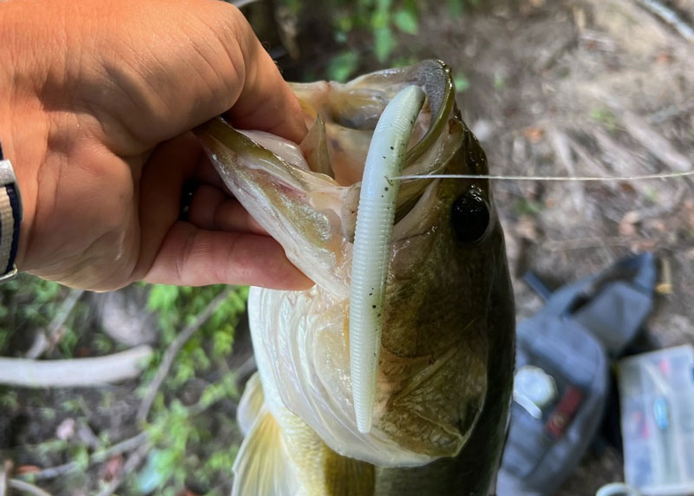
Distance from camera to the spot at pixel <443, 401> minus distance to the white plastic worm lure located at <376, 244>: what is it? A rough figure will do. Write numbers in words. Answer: Eight centimetres.
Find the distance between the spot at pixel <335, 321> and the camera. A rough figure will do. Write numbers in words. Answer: Thirty-four centimetres.
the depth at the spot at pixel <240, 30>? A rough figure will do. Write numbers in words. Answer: Thirty-four centimetres.
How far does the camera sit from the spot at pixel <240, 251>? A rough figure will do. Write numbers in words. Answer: Thirty-eight centimetres.
